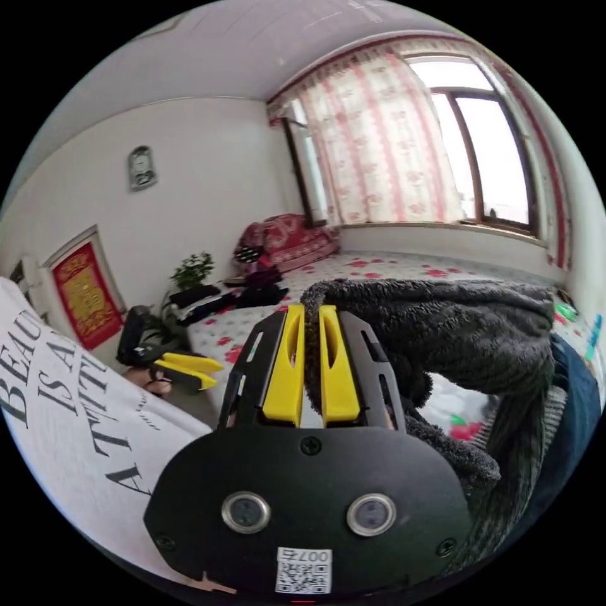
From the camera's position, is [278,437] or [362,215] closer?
[278,437]

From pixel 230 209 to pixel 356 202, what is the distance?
1.890 m

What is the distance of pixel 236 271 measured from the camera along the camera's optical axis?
2.651 metres

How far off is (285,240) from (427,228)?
1878mm

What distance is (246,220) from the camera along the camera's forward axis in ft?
8.312

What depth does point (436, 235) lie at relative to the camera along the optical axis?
5.533ft

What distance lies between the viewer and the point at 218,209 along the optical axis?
225.2 cm

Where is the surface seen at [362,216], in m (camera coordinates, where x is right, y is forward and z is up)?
(0.916, 2.302, 1.364)

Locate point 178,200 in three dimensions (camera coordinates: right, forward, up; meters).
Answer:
(-1.730, 1.891, 1.561)

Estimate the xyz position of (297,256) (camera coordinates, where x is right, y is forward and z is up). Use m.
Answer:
(-0.032, 2.488, 0.773)

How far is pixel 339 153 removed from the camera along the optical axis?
1957mm

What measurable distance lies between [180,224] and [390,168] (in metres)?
2.931

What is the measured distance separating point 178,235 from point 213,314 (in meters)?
1.463

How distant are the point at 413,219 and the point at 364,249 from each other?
34.69 inches

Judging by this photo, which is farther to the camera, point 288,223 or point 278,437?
point 288,223

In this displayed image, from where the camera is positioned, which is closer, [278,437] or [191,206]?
[278,437]

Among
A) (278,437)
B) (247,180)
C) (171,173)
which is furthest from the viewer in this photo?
(247,180)

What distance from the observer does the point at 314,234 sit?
2.572 metres

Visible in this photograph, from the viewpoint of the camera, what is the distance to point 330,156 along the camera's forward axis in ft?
6.773

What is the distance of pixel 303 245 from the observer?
2510 mm

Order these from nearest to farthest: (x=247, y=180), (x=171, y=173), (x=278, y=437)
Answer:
1. (x=278, y=437)
2. (x=171, y=173)
3. (x=247, y=180)

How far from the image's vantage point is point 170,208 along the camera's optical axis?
1870mm

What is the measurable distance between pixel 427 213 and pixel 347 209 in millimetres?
1169
